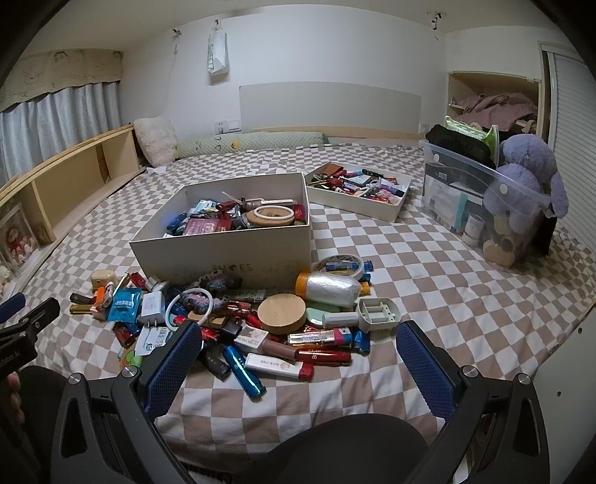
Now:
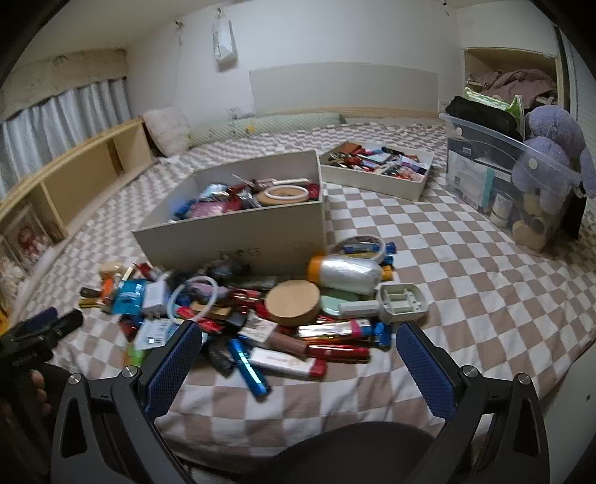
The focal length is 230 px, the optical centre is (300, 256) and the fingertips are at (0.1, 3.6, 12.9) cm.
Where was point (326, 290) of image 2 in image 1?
[311, 303]
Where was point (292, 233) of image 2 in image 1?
[282, 252]
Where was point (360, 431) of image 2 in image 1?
[346, 423]
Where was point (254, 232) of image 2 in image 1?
[247, 250]
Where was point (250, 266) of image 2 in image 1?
[242, 280]
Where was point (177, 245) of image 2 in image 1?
[173, 259]
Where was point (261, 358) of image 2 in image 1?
[255, 362]
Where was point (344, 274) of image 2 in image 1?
[327, 289]
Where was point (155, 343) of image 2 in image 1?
[155, 348]
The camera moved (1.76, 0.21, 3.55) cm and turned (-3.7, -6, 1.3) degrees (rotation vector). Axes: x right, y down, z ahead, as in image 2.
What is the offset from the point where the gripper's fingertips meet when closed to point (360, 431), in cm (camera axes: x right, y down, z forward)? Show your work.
Match in image 1: (346, 423)
Lens distortion: too large to triangulate
Depth by eye ≈ 15.9 cm
Right of the camera ≈ 5.5 cm
Down from the camera ≈ 15.9 cm
Offset = (right, down, depth) - fingertips = (5.5, 15.9, 15.9) - (0.1, 3.6, 12.9) = (5.4, 12.3, 3.0) cm
Between the fingers? no
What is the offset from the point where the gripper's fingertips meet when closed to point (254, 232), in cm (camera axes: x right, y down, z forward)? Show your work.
Match in image 1: (247, 250)
Lens distortion: small
Corrected for the turn = (247, 250) rotated by (3.7, 6, -1.3) degrees = (271, 236)
Parallax in x = 271 - 254 = 17 px
Pixels from centre = 271 - 300 = -29 px
Depth = (focal length × move right - pixels from centre × move ahead) / parallax = (230 × 1.76 - (-29) × 3.55) / 17 = (404.8 - (-102.95)) / 17 = 507.75 / 17 = 29.9 cm
Right of the camera = (x - centre x) × depth / focal length = (254 - 300) × 29.9 / 230 = -6.0 cm
Down from the camera = (y - centre y) × depth / focal length = (232 - 256) × 29.9 / 230 = -3.1 cm
Offset = (right, down, depth) - fingertips = (-6.0, -3.1, 29.9) - (0.1, 3.6, 12.9) = (-6.1, -6.7, 17.0) cm
Between the fingers? no
